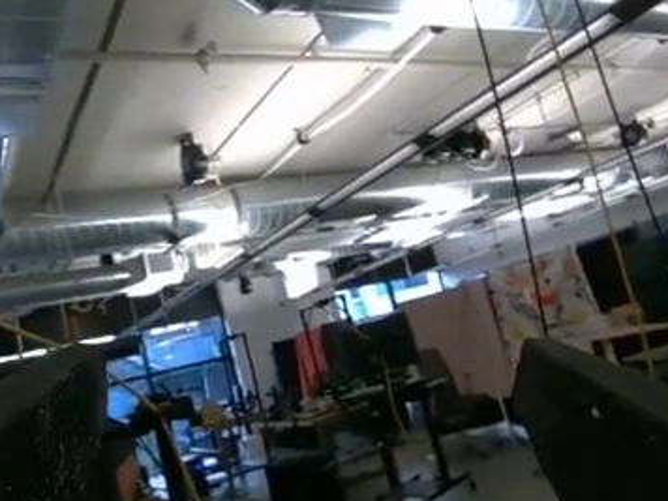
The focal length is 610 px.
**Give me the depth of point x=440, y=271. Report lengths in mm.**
5208

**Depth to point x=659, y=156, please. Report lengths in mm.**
5120

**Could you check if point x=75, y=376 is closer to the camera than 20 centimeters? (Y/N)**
Y

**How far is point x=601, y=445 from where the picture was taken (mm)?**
86

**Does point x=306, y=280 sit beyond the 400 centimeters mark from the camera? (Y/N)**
Y

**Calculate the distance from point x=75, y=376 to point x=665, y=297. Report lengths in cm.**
311.8

